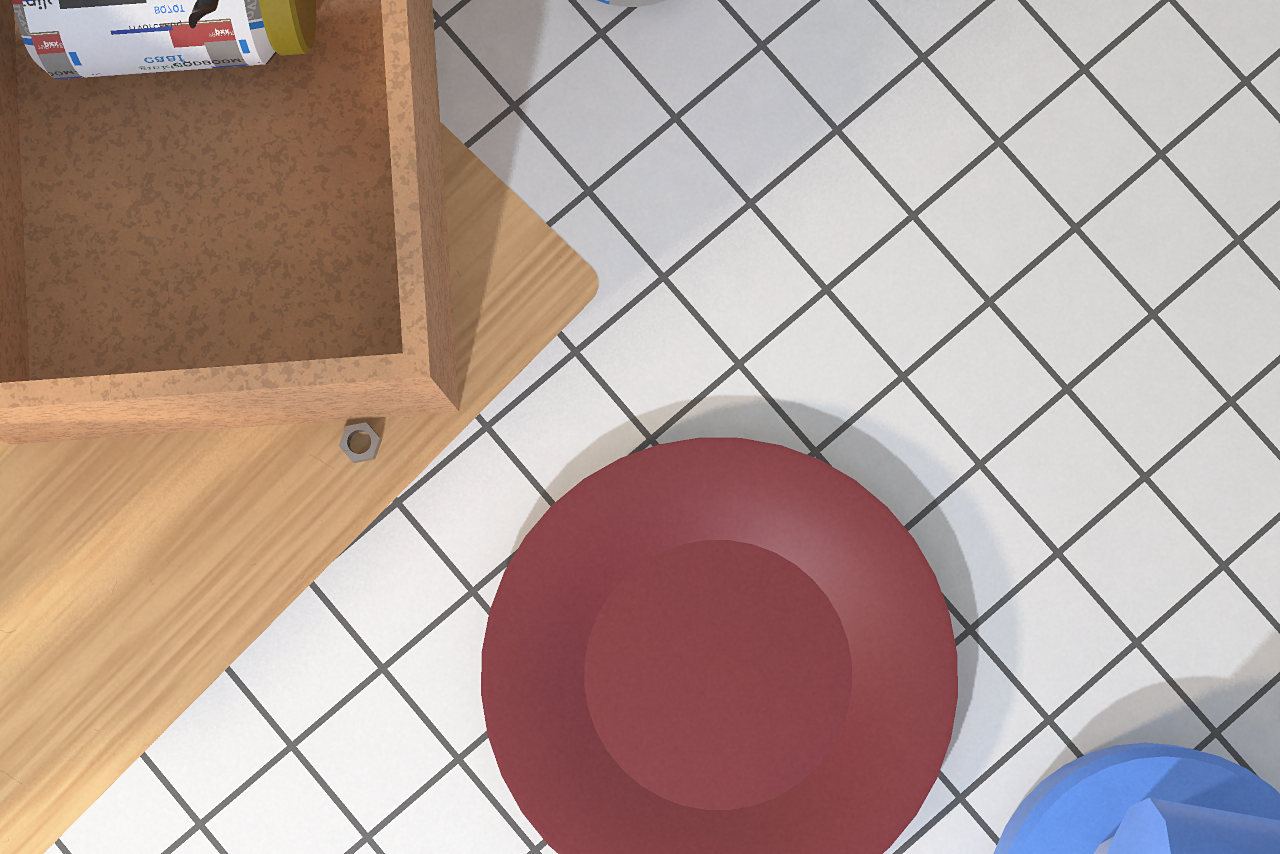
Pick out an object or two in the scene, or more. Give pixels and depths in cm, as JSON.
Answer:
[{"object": "nut", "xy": [348, 436], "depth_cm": 86.5}]

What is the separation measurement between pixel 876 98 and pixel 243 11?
0.284m

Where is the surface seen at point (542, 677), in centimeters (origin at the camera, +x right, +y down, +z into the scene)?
(-4.2, 10.9, 85.2)

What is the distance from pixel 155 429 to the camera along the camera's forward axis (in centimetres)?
85.8

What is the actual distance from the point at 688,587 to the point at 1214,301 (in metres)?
0.270

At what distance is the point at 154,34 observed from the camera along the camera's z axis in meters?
0.824

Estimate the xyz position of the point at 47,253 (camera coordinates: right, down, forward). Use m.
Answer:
(-0.266, -0.078, 0.880)

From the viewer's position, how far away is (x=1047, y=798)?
826mm

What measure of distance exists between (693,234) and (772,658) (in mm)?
193

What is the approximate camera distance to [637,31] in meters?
0.894

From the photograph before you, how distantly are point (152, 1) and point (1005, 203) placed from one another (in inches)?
15.07

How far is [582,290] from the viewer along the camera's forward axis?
88.1 centimetres

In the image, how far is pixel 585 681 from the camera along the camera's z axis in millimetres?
859

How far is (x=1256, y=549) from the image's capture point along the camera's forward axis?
0.869m

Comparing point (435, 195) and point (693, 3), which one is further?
point (693, 3)

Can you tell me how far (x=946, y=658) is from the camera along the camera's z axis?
847mm
